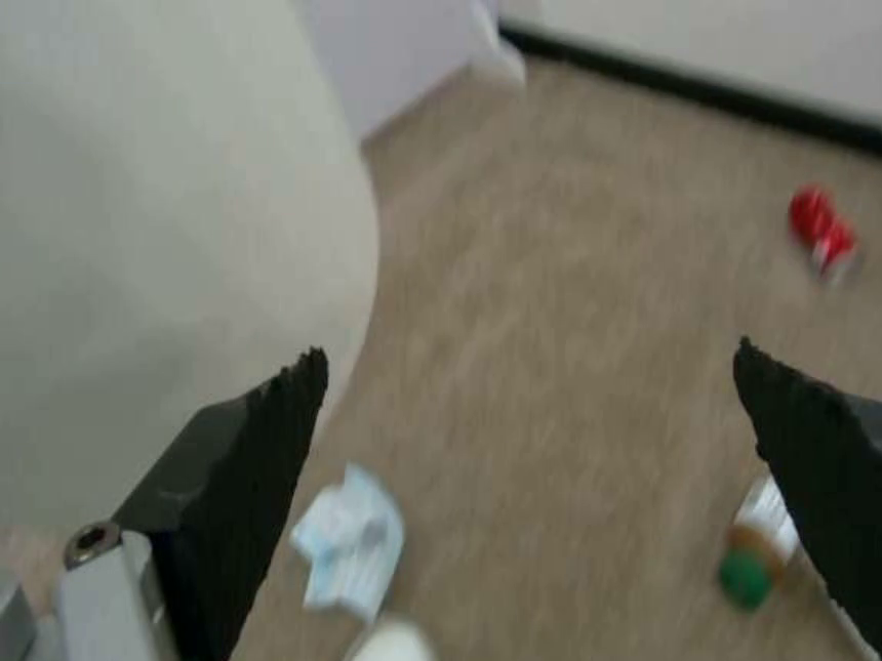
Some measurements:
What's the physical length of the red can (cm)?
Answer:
12.0 cm.
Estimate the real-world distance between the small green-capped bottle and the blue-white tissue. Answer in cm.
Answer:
39.0 cm.
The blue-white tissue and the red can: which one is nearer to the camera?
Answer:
The blue-white tissue.
